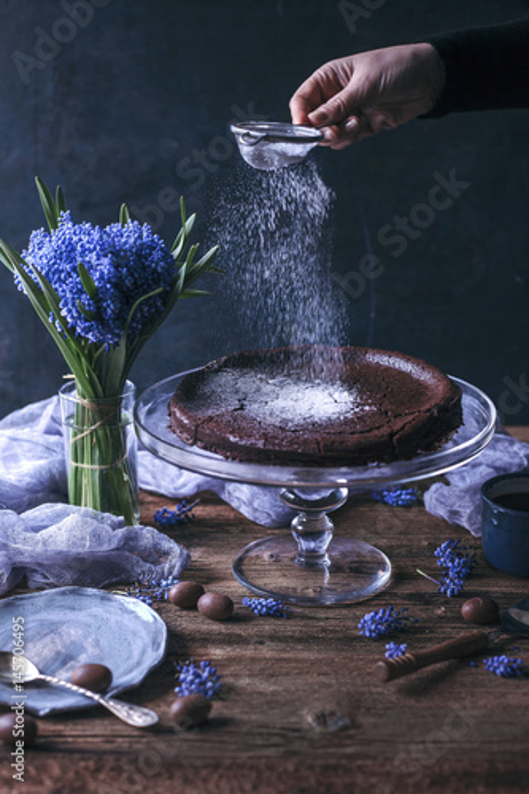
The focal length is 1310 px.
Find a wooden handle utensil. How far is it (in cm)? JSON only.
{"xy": [432, 656], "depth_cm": 95.1}
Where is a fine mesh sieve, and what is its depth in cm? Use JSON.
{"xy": [274, 143], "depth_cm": 112.9}
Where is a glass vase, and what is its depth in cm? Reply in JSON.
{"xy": [100, 451], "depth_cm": 112.9}
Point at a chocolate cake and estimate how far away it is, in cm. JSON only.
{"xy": [315, 408], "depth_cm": 108.6}
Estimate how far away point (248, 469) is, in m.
0.992
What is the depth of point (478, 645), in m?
0.966
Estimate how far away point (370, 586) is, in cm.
106.6
